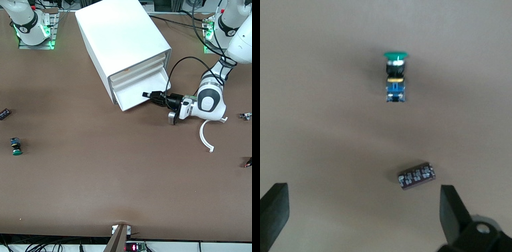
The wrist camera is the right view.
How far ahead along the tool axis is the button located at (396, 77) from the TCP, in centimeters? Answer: 25.5 cm
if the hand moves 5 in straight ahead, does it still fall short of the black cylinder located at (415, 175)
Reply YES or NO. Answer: YES
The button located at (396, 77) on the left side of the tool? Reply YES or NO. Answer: NO
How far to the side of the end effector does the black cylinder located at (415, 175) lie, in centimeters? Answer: 7.0 cm to the right
